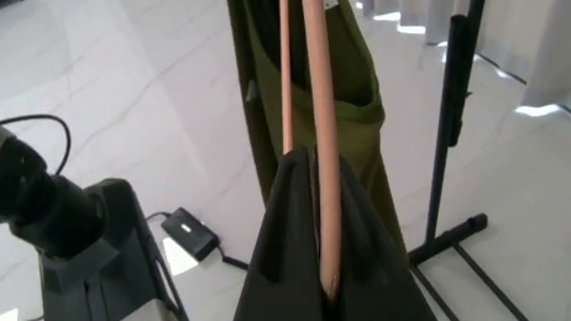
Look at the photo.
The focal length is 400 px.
Input: Camera-to-point [29, 90] range?
Output: 2.24m
Input: Work out which of point [423, 224] and point [190, 183] is closer to the camera.
Output: Point [423, 224]
Input: If you stretched a string from point [106, 16] straight to point [125, 9], how long would it be?
Output: 0.13m
